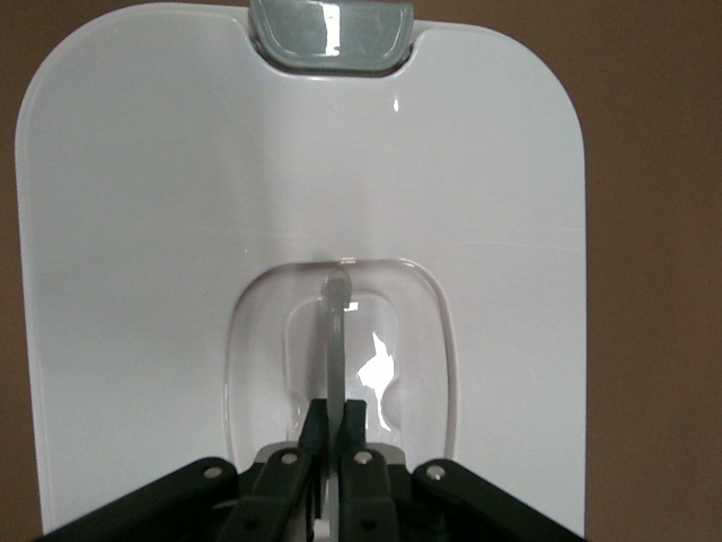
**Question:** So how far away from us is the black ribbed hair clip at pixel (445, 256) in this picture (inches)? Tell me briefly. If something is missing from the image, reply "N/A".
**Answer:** N/A

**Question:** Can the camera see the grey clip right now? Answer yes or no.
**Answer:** yes

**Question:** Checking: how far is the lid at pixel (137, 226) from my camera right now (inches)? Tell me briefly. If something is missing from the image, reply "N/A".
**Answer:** 6.6 inches from the camera.

